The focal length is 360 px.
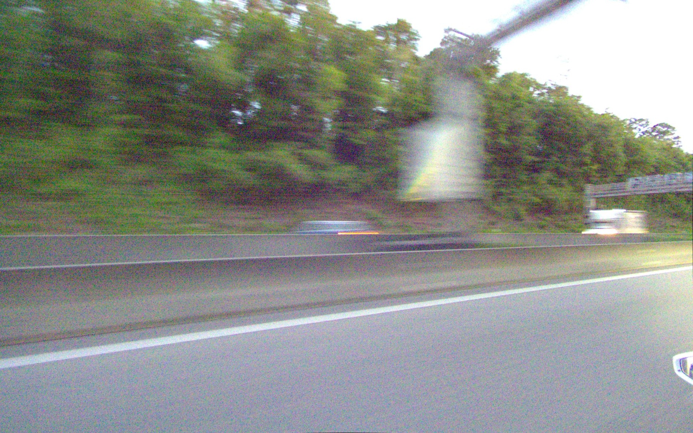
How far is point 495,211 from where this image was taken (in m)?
50.5

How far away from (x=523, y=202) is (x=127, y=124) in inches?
1996

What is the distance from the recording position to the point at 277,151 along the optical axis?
113 feet

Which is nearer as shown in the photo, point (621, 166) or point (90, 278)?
point (90, 278)

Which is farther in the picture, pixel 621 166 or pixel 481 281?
pixel 621 166

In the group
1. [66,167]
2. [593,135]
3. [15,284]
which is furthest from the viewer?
[593,135]

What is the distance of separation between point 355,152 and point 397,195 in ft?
33.1

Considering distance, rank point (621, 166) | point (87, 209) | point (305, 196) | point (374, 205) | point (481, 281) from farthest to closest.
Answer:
point (621, 166) → point (374, 205) → point (305, 196) → point (87, 209) → point (481, 281)

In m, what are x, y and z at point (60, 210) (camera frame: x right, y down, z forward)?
(-19.81, -0.53, 24.35)

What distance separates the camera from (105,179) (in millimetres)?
27803

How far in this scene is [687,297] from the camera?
7.24 m

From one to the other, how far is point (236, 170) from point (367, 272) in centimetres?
2688

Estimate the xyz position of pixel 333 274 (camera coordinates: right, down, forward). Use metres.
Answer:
(-0.28, 0.94, 6.34)

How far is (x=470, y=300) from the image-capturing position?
21.9 ft

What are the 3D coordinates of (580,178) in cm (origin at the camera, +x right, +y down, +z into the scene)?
(4059, -685, 6230)

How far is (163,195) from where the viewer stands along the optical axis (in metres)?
28.4

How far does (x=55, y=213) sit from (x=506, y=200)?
2115 inches

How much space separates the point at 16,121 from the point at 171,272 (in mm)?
35030

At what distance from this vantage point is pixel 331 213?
3591 centimetres

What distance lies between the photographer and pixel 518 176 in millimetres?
56379

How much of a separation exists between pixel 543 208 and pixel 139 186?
54818 mm

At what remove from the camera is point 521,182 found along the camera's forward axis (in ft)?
186

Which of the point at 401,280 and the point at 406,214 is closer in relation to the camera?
the point at 401,280
